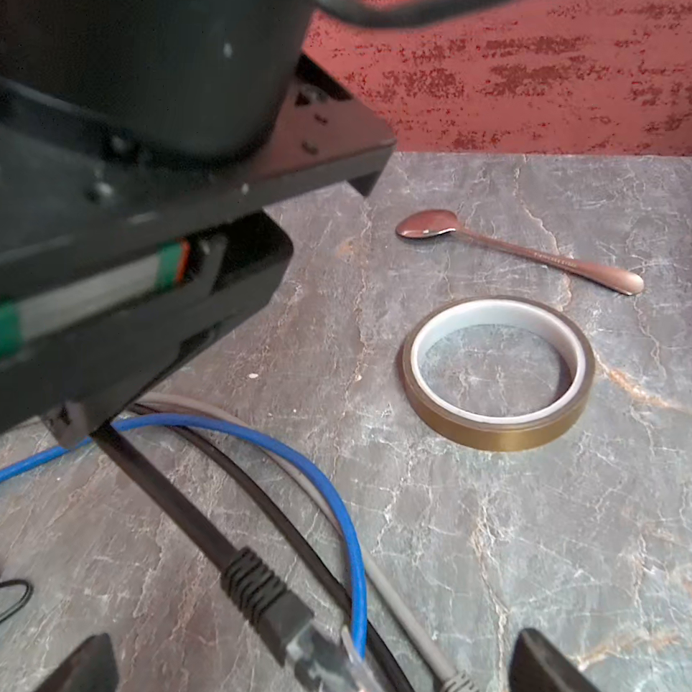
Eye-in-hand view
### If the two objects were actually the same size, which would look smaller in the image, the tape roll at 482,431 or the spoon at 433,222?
the spoon

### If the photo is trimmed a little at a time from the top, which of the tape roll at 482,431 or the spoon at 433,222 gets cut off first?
the spoon

